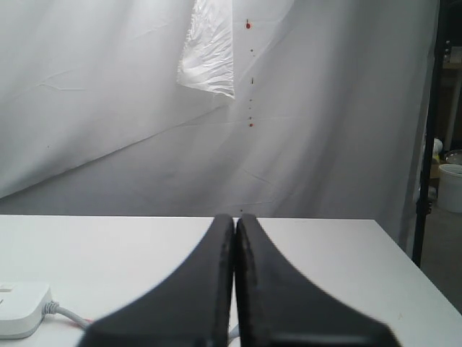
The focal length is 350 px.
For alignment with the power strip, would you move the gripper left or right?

Left.

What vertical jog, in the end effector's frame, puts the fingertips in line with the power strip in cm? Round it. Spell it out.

Down: twenty-two centimetres.

